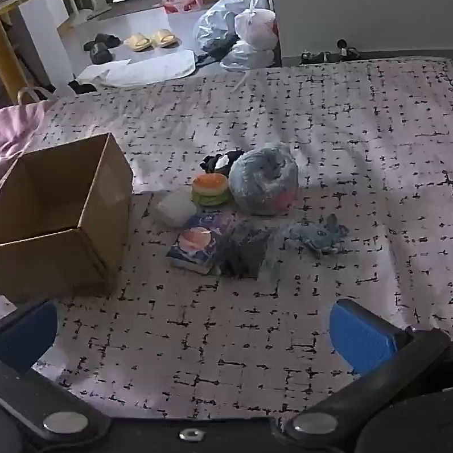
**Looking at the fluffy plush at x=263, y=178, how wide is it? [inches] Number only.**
3.1

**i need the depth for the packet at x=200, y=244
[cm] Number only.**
44.9

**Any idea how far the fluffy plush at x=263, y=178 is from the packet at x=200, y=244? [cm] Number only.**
10.0

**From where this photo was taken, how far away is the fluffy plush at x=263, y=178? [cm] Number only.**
46.2

